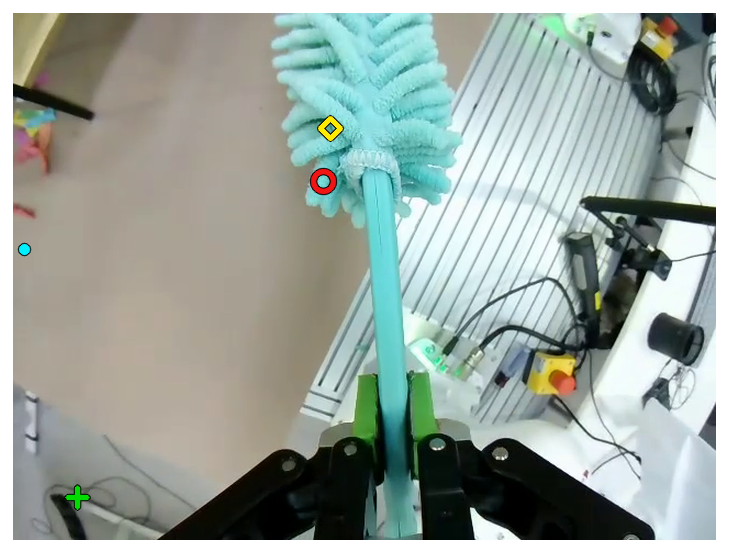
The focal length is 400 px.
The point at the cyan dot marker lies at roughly 38.4cm from the camera.
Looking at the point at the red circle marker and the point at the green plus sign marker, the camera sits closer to the point at the red circle marker.
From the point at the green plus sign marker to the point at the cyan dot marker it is 177.5cm.
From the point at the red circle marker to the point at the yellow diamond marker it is 1.9cm.
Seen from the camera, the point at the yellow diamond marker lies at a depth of 13.1cm.
